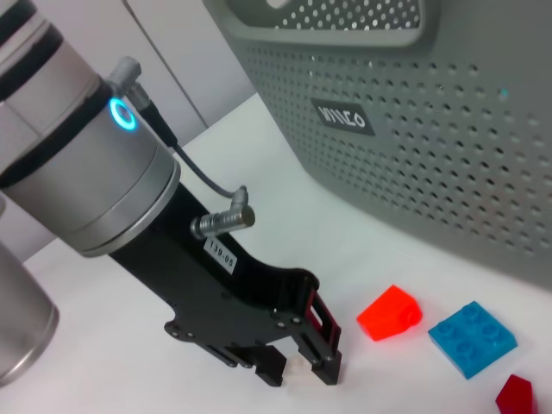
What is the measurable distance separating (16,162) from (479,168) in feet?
0.622

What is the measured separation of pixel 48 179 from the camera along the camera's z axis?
0.193 metres

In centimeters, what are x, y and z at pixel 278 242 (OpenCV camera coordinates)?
(-0.3, 2.7, 42.1)

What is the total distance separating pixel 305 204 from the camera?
0.442m

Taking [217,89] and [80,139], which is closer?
[80,139]

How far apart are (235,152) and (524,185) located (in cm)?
40.0

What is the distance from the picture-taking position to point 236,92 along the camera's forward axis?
0.720 meters

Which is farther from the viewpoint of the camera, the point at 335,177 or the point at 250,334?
the point at 335,177

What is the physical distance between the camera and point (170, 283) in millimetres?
240

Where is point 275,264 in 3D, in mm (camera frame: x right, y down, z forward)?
(-4, 42, 402)

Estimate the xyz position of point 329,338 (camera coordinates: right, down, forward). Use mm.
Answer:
(25, 67, 274)

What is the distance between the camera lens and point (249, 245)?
438mm

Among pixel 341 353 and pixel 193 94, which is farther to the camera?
pixel 193 94

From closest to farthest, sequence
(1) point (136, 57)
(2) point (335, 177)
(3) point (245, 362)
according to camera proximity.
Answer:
1. (3) point (245, 362)
2. (2) point (335, 177)
3. (1) point (136, 57)

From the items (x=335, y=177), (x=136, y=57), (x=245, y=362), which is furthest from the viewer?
(x=136, y=57)

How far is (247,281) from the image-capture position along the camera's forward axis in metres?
0.250

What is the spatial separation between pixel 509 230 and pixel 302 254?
0.171m

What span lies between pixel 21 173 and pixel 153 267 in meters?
0.069

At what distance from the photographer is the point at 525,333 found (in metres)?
0.265

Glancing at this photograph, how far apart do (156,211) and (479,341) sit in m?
0.171

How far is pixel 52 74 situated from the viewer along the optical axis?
185 mm

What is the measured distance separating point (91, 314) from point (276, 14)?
310 mm

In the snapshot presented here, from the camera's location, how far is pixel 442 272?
318 millimetres
